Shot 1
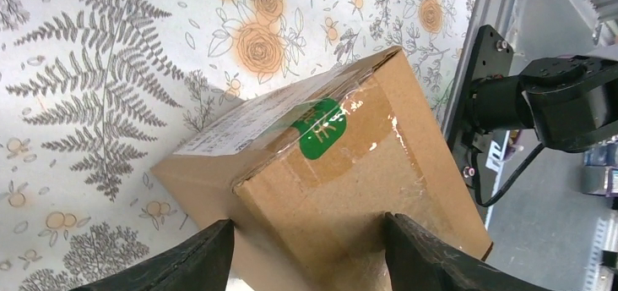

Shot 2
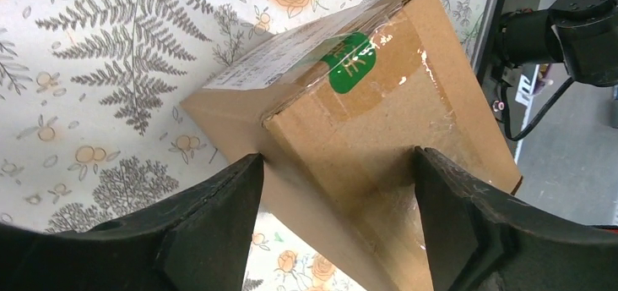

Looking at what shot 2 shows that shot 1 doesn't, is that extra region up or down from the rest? Down.
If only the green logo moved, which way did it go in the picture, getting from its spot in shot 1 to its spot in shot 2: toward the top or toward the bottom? Toward the top.
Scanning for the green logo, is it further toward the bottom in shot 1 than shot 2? Yes.
